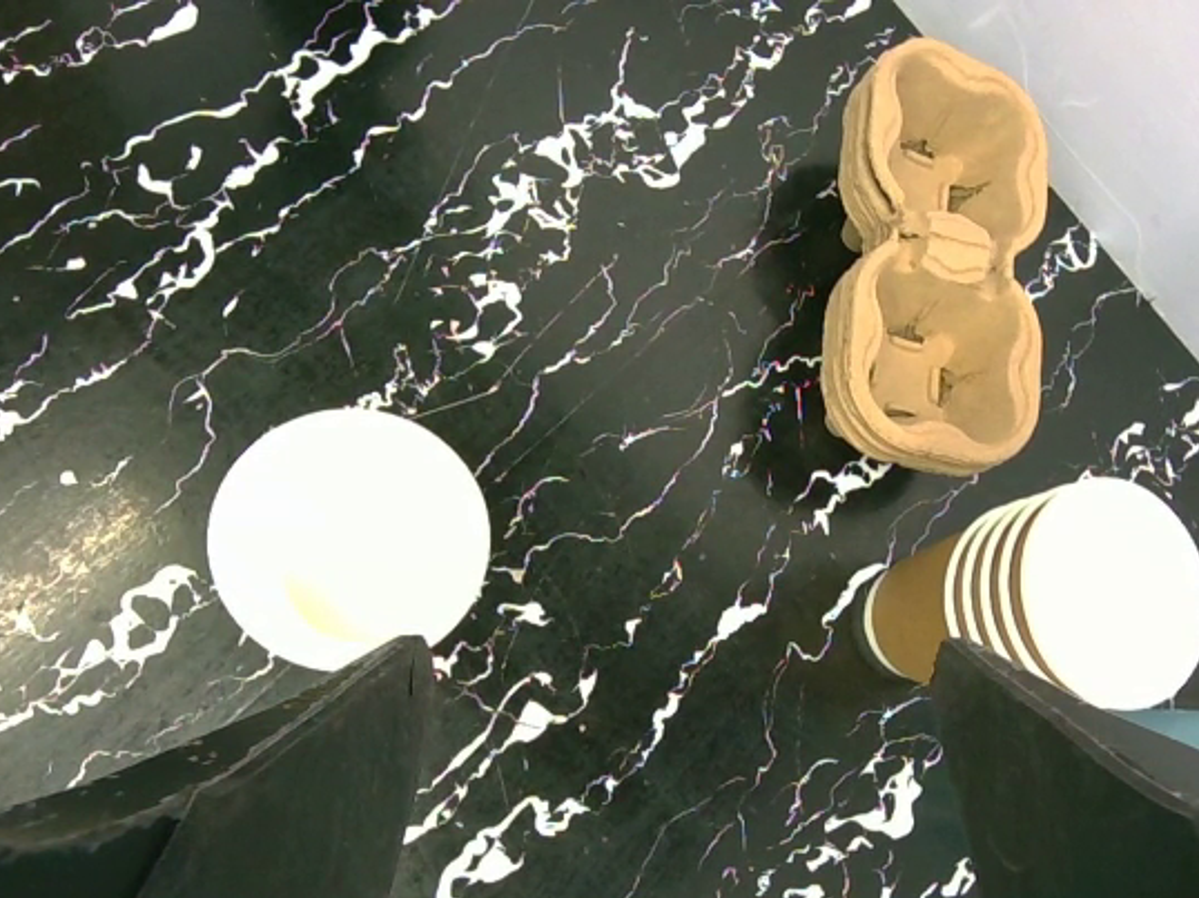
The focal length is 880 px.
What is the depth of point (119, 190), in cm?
36.6
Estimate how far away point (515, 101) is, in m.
0.431
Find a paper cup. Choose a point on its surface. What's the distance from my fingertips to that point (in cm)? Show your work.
Where the fingertips would meet: pixel (680, 658), depth ≈ 14.9 cm
Paper cup: pixel (348, 529), depth ≈ 29.5 cm
Ahead = object depth − fingertip depth = 29.5 − 14.9 = 14.6 cm
Right of the fingertips ≈ -11.4 cm
Down from the fingertips ≈ -2.4 cm
Distance = √(ahead² + right² + down²) = √(14.6² + (-11.4)² + (-2.4)²) = 18.7 cm
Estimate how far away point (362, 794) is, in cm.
11.7
